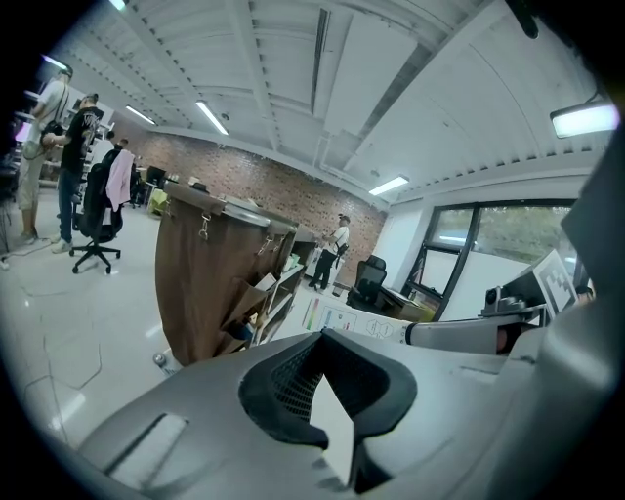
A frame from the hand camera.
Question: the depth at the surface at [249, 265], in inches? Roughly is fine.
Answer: 15in

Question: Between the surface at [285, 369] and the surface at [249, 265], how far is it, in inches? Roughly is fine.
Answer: 14in

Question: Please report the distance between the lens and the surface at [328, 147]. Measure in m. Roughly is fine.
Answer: 2.37m

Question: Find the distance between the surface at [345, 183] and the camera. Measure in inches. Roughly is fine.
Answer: 137in

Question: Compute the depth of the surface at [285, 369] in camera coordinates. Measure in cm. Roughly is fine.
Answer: 6cm

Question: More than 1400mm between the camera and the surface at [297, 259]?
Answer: Nope

